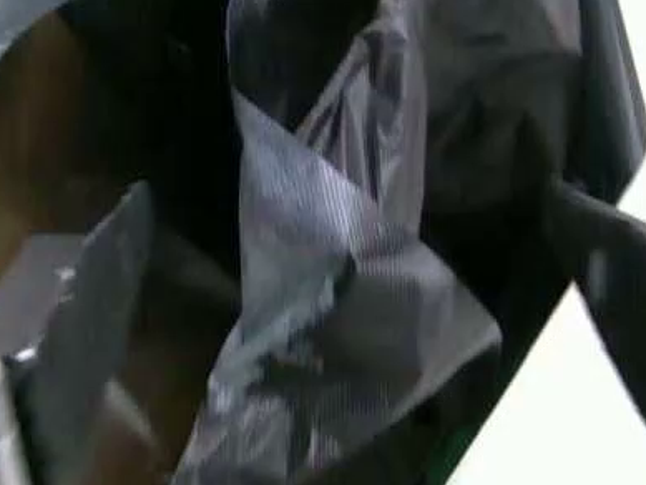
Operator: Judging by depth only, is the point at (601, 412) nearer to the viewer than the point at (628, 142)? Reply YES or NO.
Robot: NO
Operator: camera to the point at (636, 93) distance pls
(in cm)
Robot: About 26.3 cm
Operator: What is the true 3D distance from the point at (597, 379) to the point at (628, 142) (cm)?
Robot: About 11.3 cm
